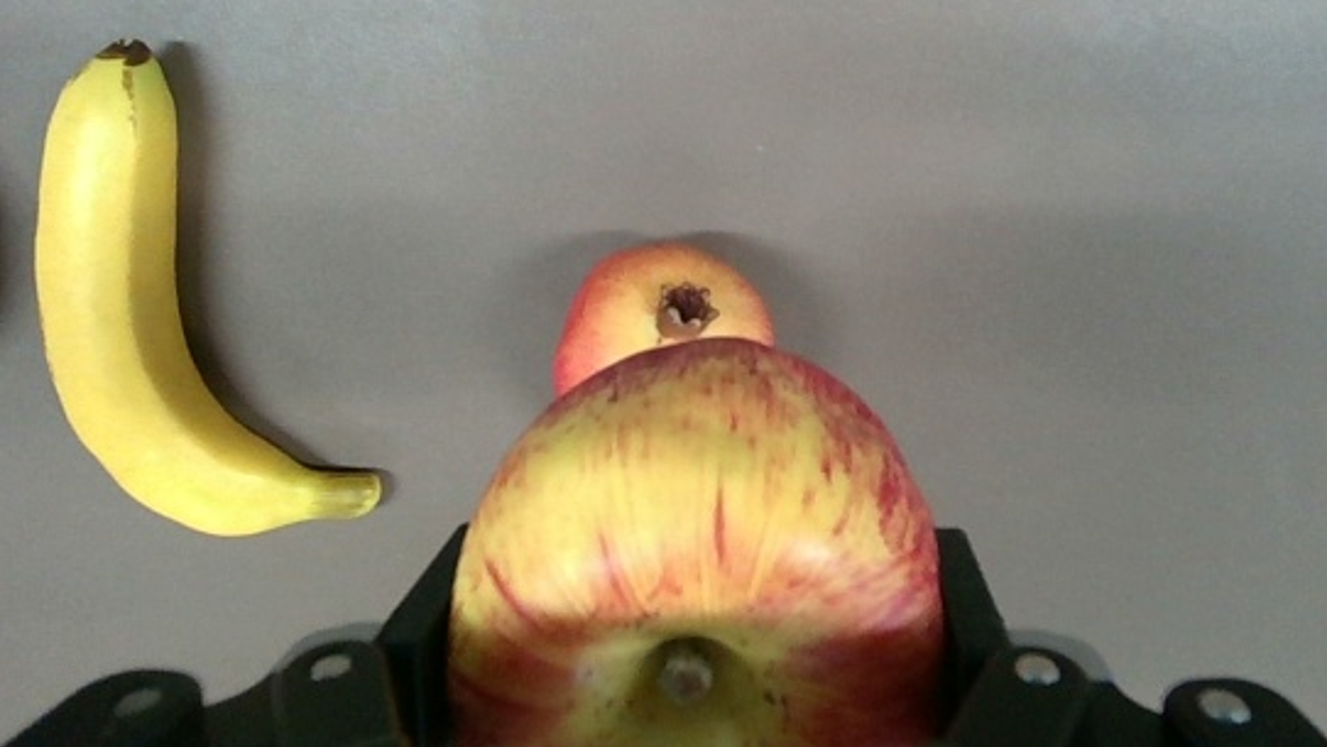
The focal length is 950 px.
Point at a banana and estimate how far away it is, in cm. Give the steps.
Pixel: (138, 314)
Edges: (49, 122), (268, 530)
Size in pixels = √((268 − 49)² + (530 − 122)²) = 463 px
Real size ≈ 16.5 cm
Distance from the camera = focal length × real size ÷ size in pixels = 950 × 16.5 ÷ 463 = 33.9 cm
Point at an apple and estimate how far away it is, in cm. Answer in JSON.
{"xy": [694, 584], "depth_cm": 11.3}
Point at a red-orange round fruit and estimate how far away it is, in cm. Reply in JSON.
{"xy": [664, 314], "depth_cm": 29.7}
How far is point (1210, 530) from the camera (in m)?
0.394
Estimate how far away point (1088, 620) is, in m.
0.402
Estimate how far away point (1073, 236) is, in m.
0.367
